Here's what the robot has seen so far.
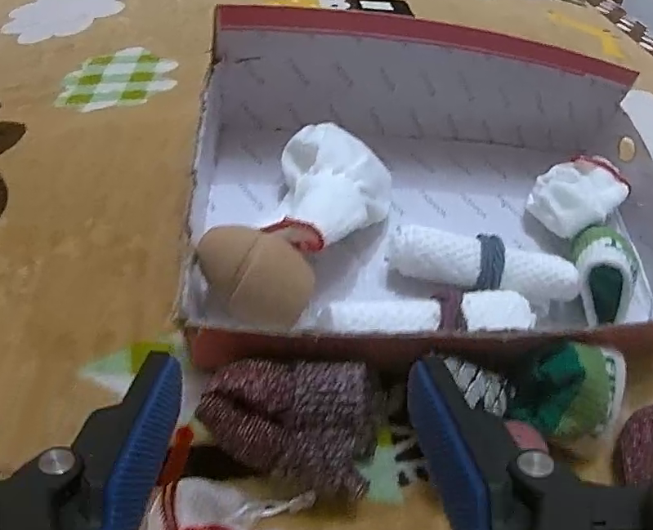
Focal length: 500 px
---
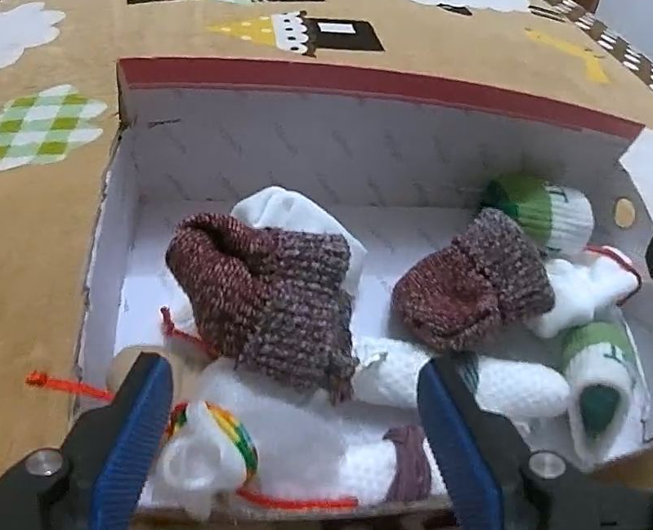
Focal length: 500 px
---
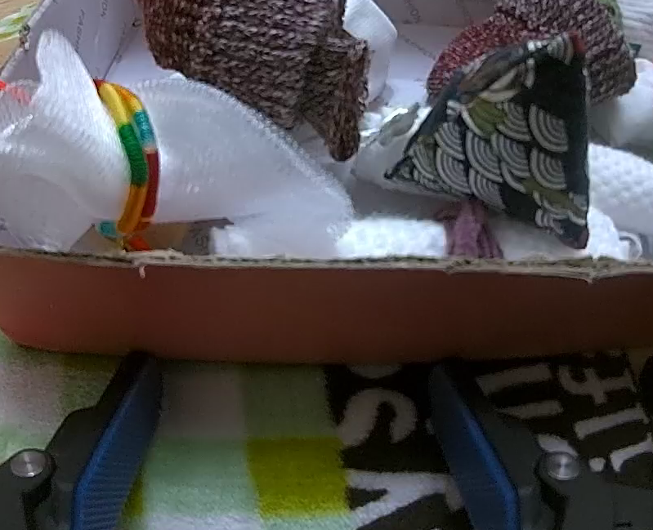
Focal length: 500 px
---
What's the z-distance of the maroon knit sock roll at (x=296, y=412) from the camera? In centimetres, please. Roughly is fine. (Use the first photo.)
approx. 18 centimetres
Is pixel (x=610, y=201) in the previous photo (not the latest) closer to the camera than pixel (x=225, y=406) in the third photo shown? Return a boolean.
false
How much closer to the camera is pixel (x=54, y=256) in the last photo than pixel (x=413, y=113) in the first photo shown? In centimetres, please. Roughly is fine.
24 centimetres
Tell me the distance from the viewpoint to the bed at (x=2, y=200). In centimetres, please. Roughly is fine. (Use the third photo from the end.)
approx. 26 centimetres
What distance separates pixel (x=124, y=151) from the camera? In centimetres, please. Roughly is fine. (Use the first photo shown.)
approx. 30 centimetres
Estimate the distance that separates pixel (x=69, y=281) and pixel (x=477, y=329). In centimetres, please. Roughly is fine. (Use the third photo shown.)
approx. 8 centimetres
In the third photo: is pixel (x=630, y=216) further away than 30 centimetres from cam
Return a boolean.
false
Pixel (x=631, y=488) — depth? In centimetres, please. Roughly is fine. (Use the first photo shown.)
approx. 7 centimetres
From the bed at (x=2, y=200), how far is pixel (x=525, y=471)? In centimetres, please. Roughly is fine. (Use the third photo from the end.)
approx. 31 centimetres
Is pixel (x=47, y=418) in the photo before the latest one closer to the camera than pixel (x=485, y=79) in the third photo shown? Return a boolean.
false
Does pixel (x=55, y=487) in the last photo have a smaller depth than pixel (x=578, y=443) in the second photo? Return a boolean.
true
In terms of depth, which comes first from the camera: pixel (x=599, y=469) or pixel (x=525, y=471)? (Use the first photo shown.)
pixel (x=525, y=471)
